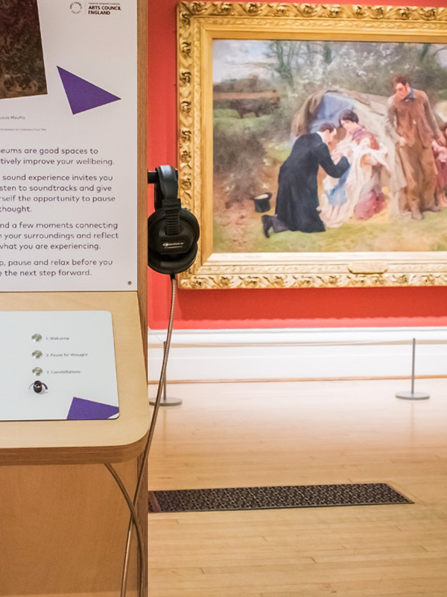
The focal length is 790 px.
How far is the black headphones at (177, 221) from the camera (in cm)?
190.0
